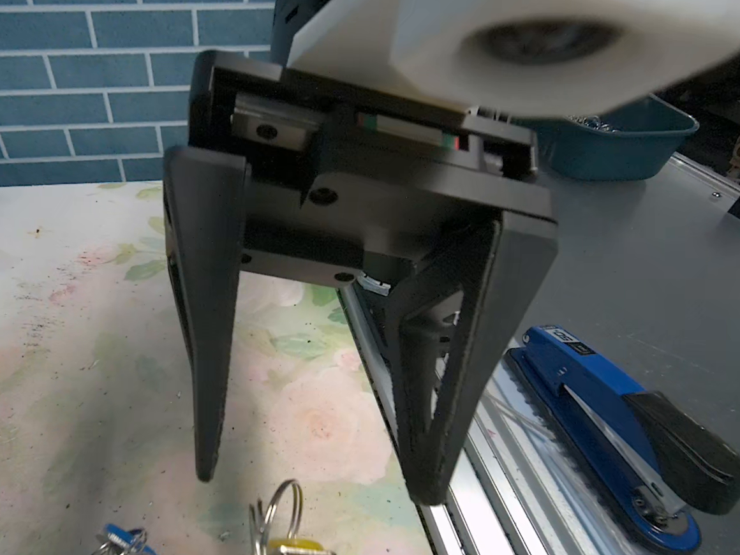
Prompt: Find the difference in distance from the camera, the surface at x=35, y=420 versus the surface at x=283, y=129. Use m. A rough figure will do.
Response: 0.14 m

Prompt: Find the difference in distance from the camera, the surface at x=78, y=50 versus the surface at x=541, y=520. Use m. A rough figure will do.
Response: 0.22 m

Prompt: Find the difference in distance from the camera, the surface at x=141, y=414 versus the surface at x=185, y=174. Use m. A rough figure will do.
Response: 0.17 m

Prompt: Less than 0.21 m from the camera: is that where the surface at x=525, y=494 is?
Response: nope

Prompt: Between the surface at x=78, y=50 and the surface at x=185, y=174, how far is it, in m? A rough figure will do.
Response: 0.57 m

